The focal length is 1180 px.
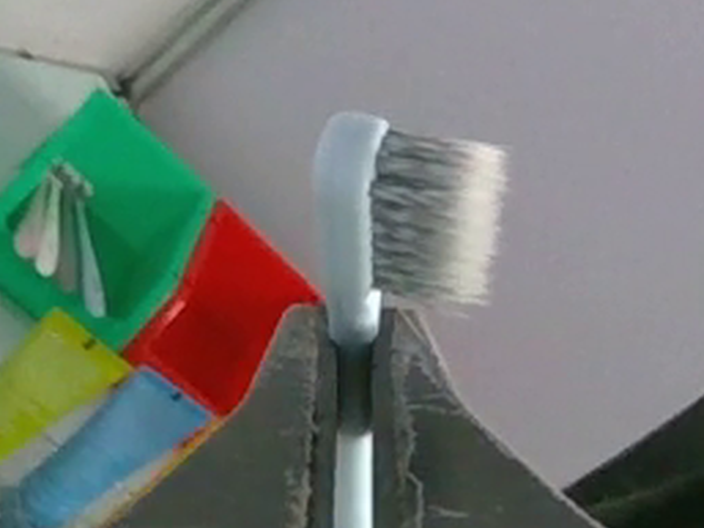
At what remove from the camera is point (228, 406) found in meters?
0.898

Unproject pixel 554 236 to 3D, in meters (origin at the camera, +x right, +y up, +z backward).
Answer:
(0.162, 0.023, -0.937)

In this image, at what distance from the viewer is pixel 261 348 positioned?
91.5cm

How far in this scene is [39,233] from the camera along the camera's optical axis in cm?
79.2

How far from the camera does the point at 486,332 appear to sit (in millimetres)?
958

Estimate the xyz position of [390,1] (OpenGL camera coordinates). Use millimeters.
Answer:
(33, 229, -1009)

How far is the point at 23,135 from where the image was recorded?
0.918 meters

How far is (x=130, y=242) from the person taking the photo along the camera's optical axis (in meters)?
0.885

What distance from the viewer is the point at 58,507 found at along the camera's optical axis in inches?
23.09

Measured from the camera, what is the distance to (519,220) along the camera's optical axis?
37.39 inches

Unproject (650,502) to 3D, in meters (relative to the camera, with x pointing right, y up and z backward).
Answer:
(0.081, -0.064, -0.323)

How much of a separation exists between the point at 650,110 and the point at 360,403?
84.2 centimetres

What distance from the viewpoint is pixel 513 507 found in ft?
0.277
